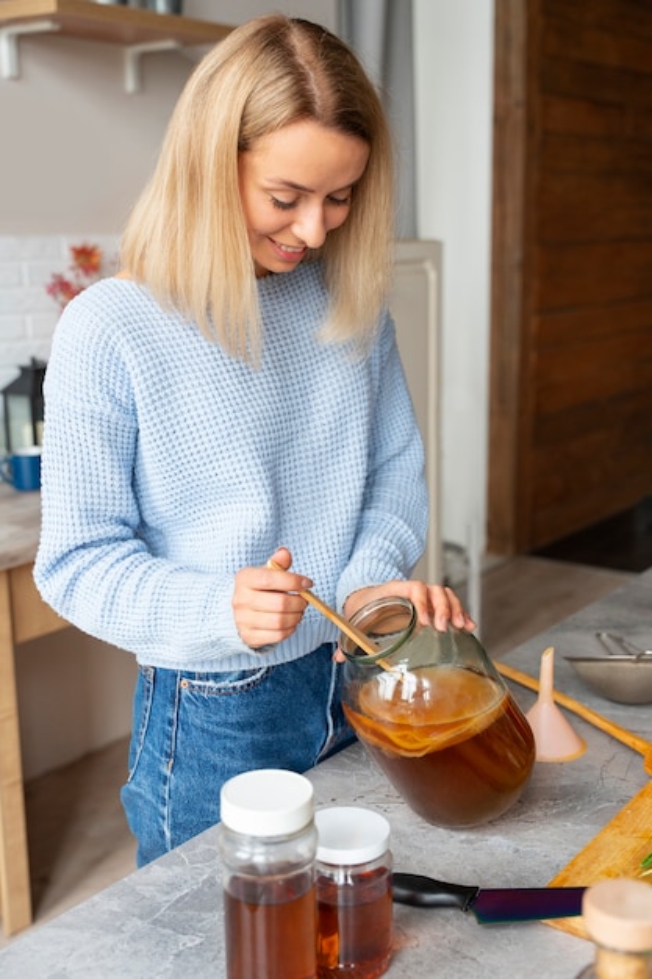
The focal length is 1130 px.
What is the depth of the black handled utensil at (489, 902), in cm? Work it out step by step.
Opposite edges: (392, 894), (582, 909)
Actual size ≈ 14.4 cm
Size in pixels = √((582 − 392)² + (909 − 894)²) = 191 px
Distance = focal length × actual size / size in pixels = 1130 × 14.4 / 191 = 85.2 cm
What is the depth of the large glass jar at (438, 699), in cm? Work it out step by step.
Opposite edges: (366, 604), (497, 819)
Actual size ≈ 20.7 cm
Size in pixels = √((497 − 366)² + (819 − 604)²) = 252 px
Distance = focal length × actual size / size in pixels = 1130 × 20.7 / 252 = 92.8 cm
